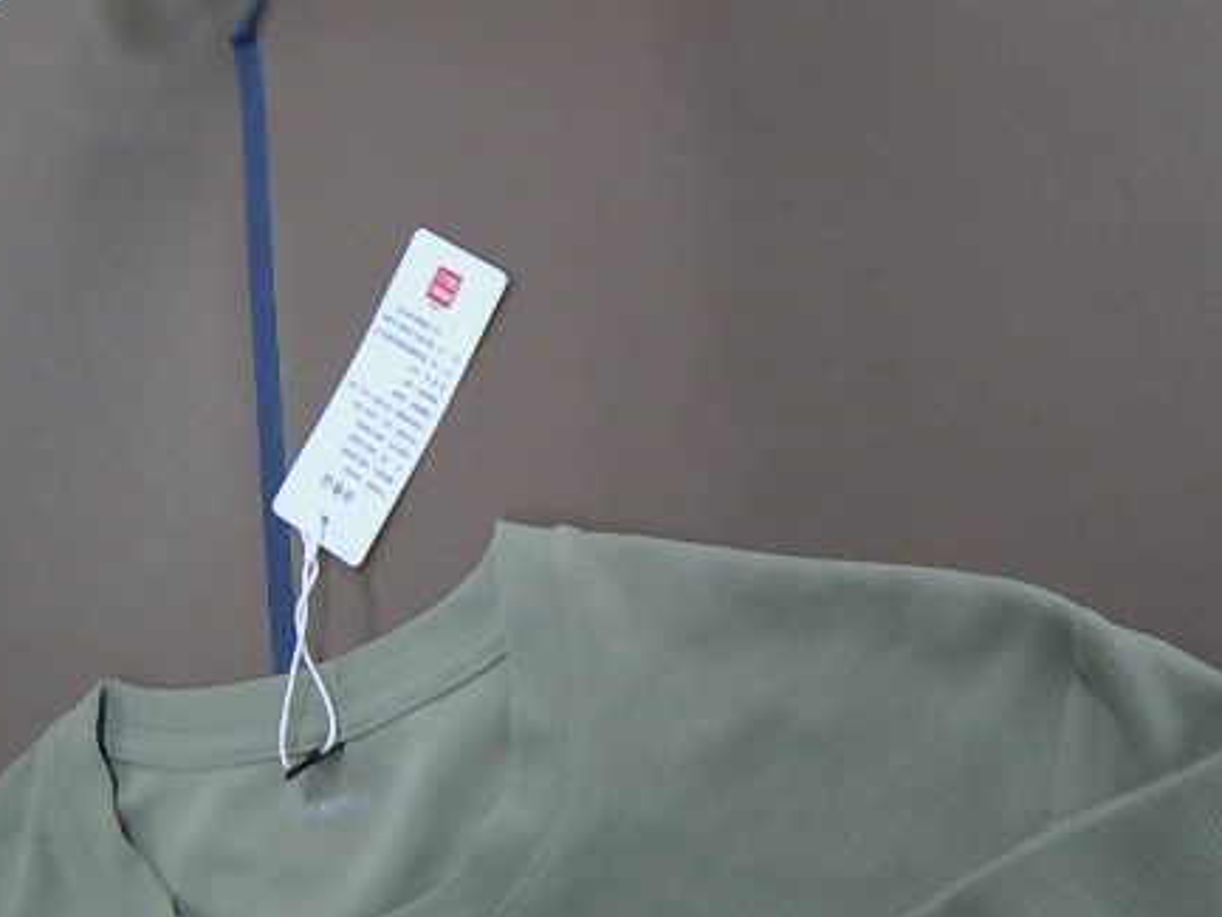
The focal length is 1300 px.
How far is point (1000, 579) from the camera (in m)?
0.32
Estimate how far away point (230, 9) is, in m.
0.44
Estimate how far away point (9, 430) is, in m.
0.47
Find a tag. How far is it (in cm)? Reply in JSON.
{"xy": [359, 458], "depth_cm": 40.5}
